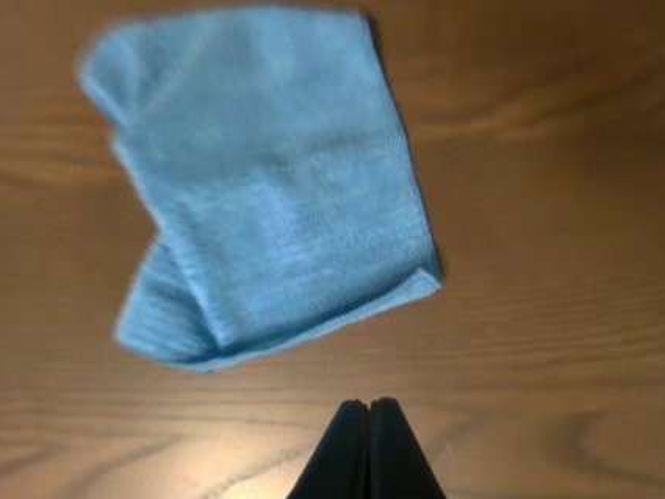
Determine the distance from the spot at pixel [438, 402] to the spot at pixel [443, 352]. (Unit: centimetres) Roughly is fine. Just the number. Answer: 3
What's the range from the camera to the cloth at pixel [269, 177], in centimetres? Roughly is fine. Just the number. (Use None if it's out of view.) Answer: 32
